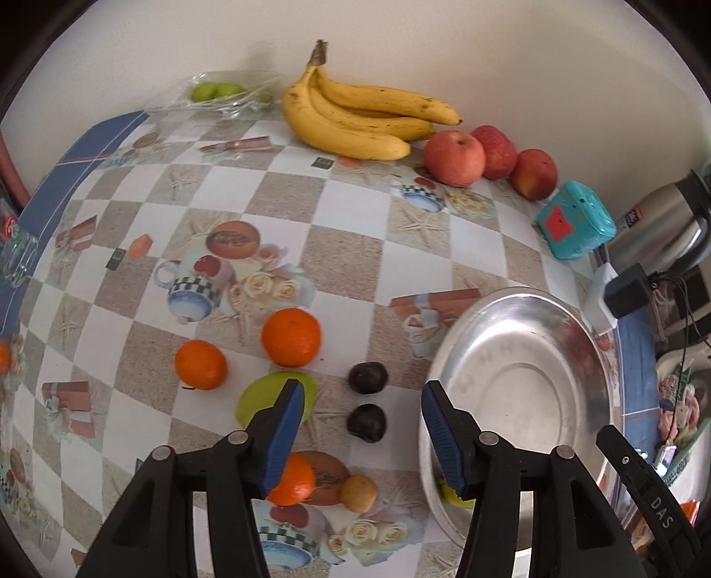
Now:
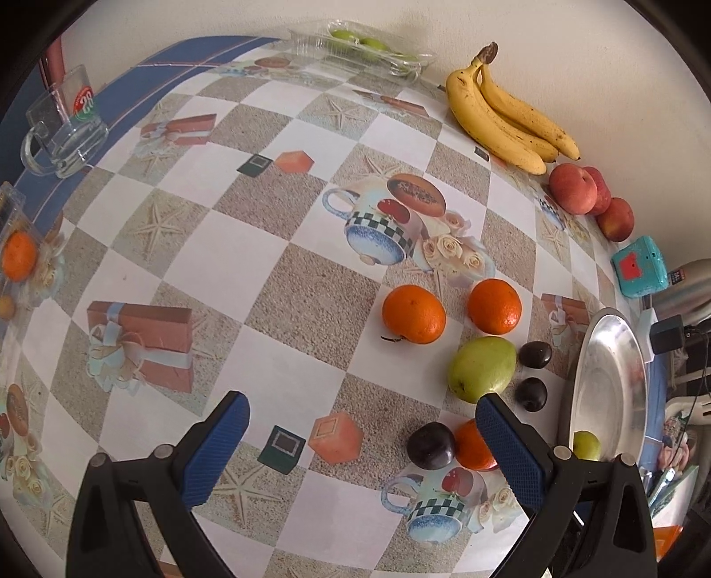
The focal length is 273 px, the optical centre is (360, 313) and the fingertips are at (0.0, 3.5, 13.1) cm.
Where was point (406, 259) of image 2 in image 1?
[214, 310]
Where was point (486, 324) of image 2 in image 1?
[275, 360]
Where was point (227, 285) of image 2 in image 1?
[103, 361]
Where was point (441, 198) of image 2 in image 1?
[257, 234]
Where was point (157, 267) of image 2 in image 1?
[69, 354]
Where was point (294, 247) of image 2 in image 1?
[136, 323]
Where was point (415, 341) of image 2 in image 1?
[201, 388]
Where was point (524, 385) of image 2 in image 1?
[355, 414]
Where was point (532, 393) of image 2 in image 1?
[365, 422]
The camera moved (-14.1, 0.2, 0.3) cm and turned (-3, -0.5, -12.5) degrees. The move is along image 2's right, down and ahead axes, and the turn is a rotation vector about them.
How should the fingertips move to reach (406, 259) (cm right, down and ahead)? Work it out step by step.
Same point in image 1: (214, 310)
Lens distortion: too large to triangulate
Estimated depth ≈ 18.9 cm
Right of the camera = (x − centre x) × depth ÷ focal length = (406 − 360) × 18.9 ÷ 273 = 3.2 cm
Down from the camera = (y − centre y) × depth ÷ focal length = (259 − 313) × 18.9 ÷ 273 = -3.7 cm
Offset = (right, down, depth) − fingertips = (3.2, -3.7, 18.9) − (0.0, 3.5, 13.1) = (3.2, -7.2, 5.8) cm
Would the fingertips close on that exact spot? no
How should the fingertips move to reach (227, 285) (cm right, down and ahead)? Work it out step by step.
Same point in image 1: (103, 361)
Lens distortion: too large to triangulate
Estimated depth ≈ 15.4 cm
Right of the camera ≈ -8.2 cm
Down from the camera ≈ -1.7 cm
Offset = (right, down, depth) − fingertips = (-8.2, -1.7, 15.4) − (0.0, 3.5, 13.1) = (-8.2, -5.2, 2.3) cm
Would the fingertips close on that exact spot? no
